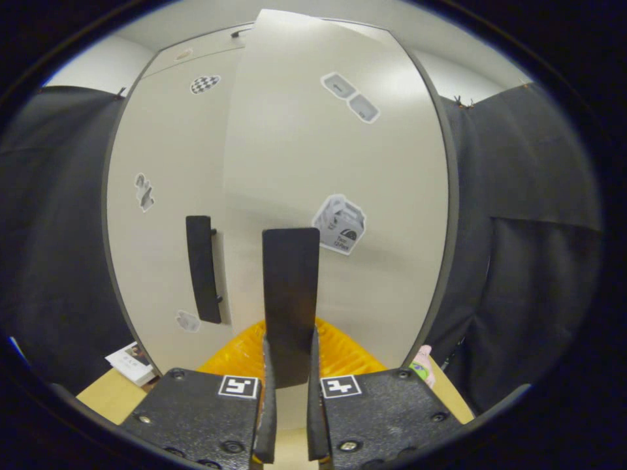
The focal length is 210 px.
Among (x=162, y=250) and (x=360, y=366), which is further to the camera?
(x=162, y=250)

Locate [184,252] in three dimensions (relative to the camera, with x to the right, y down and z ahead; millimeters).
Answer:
(-84, 13, 117)

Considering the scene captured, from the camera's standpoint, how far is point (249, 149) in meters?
0.124

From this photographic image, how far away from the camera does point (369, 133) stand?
13.5 centimetres

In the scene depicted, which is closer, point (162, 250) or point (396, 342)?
point (162, 250)

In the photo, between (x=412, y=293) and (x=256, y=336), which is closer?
(x=256, y=336)

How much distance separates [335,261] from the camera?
14.4 centimetres

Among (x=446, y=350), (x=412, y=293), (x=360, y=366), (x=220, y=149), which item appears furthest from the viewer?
(x=446, y=350)

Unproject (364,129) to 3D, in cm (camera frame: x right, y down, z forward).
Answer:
(4.0, -8.8, 13.4)

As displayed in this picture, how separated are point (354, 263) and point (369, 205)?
0.047m

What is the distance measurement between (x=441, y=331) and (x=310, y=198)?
0.550 metres

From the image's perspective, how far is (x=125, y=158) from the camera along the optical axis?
0.101 m

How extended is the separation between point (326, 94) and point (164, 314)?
0.768 ft

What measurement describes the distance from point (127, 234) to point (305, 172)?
143 millimetres

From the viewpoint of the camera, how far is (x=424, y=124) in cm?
13.9

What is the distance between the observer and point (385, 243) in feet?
0.485

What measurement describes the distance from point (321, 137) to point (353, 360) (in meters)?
0.156

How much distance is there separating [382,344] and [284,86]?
0.845ft

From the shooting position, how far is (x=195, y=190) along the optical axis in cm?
11.8

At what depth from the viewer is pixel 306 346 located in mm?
116

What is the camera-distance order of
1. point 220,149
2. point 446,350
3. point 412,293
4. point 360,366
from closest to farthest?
point 360,366 → point 220,149 → point 412,293 → point 446,350

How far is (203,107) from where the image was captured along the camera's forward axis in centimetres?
10.2

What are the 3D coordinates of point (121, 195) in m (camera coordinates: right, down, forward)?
(-0.143, -0.036, 0.106)
